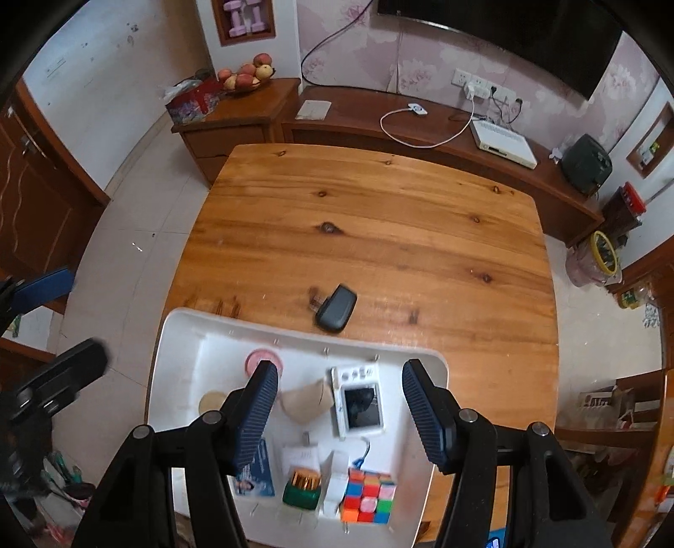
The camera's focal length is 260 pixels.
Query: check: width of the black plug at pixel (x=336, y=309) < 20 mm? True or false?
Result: False.
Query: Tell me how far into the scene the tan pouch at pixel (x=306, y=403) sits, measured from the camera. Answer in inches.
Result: ~10.9 in.
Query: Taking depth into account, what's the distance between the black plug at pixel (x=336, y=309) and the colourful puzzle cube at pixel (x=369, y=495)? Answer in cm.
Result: ~22.3 cm.
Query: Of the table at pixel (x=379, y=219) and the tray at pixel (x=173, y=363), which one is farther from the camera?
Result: The table.
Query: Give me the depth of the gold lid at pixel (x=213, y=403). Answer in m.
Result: ~0.279 m.
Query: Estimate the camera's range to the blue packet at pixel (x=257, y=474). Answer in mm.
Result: ~239 mm.
